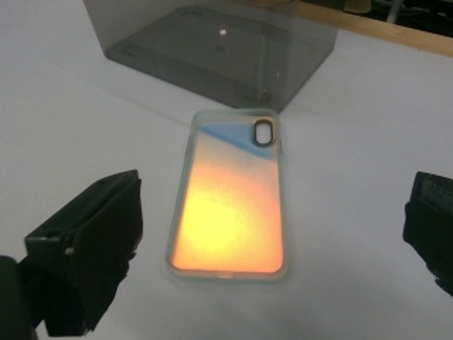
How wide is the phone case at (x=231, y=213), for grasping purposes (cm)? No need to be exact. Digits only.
7
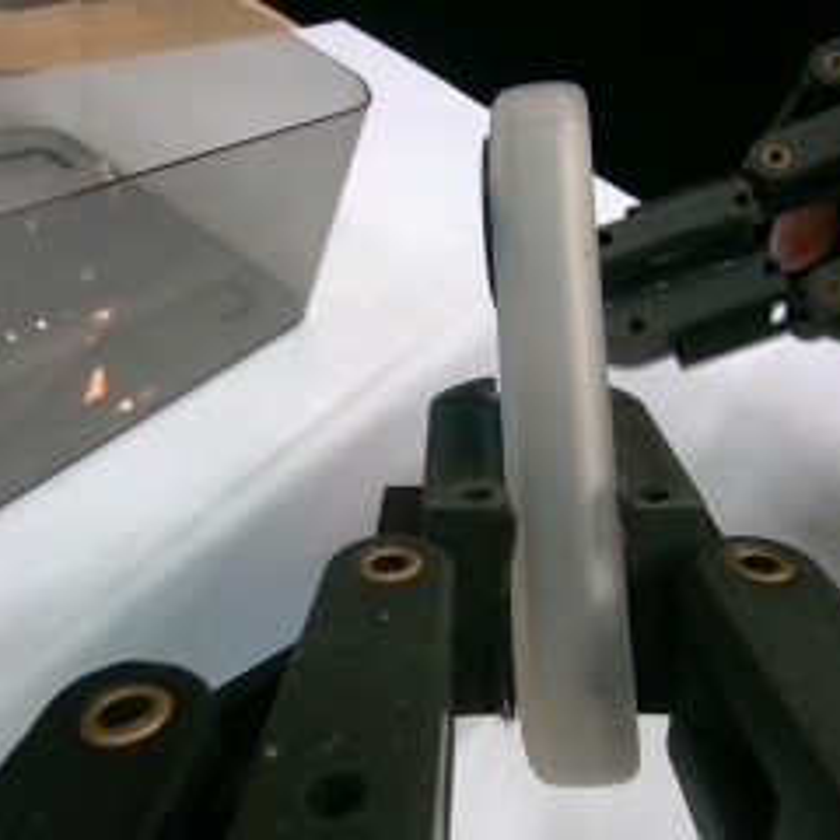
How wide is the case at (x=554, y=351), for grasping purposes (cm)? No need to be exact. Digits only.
1
